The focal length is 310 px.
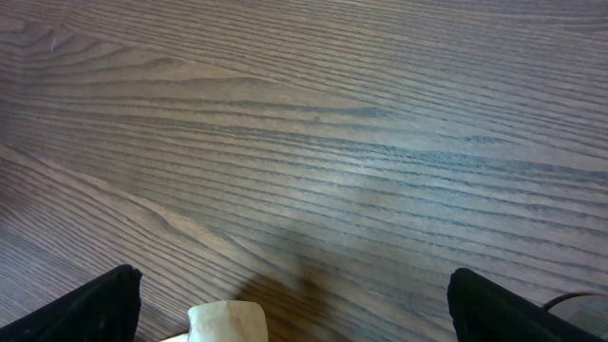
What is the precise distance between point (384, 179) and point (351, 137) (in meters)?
0.04

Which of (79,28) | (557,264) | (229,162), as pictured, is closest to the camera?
(557,264)

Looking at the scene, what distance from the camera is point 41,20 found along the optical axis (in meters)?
0.31

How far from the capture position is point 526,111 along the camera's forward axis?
0.19 meters

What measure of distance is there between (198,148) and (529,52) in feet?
0.80

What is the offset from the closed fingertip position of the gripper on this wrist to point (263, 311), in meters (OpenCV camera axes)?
(-0.024, 0.058, 0.105)

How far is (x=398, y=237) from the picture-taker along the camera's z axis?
0.655 ft

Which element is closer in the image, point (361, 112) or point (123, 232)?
point (361, 112)

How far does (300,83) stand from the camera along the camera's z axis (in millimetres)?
232

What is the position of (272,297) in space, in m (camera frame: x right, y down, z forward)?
(-0.020, 0.089, 0.213)

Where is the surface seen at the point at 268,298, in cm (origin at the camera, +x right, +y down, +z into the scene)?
(-2.3, 9.0, 21.4)

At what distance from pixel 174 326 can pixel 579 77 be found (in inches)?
12.63

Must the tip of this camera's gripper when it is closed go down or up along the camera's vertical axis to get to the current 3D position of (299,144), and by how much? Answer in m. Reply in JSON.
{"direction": "up", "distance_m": 0.053}

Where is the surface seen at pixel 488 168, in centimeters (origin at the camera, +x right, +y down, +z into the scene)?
(11.9, -0.1, 19.3)

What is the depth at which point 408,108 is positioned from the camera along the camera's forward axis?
0.691 ft

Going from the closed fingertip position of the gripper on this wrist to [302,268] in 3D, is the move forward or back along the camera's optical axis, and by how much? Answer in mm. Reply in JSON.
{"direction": "forward", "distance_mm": 117}

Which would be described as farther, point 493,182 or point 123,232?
point 123,232

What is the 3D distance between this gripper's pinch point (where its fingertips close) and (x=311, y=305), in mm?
125

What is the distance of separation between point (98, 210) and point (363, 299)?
0.23 meters

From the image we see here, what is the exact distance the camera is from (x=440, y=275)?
0.19m

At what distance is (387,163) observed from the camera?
20.8cm

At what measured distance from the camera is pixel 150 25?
27.5 centimetres

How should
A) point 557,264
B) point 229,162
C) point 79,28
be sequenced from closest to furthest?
point 557,264
point 229,162
point 79,28

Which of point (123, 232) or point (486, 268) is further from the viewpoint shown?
point (123, 232)

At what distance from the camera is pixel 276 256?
0.711 ft

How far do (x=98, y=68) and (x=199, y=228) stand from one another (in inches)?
7.19
